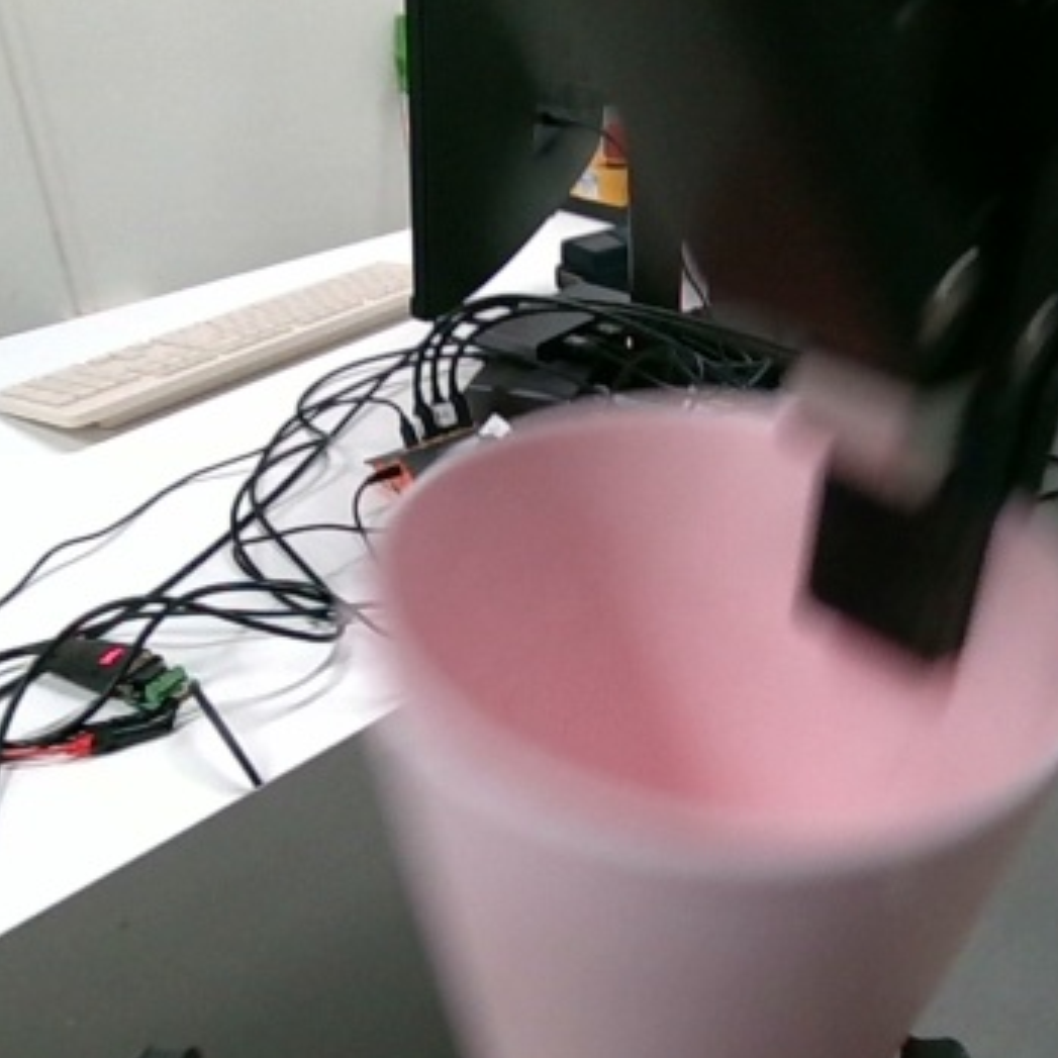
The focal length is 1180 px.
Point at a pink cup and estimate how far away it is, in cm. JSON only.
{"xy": [756, 859], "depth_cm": 12.3}
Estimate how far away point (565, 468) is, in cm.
18.1
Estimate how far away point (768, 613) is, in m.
0.19
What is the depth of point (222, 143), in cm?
218.8
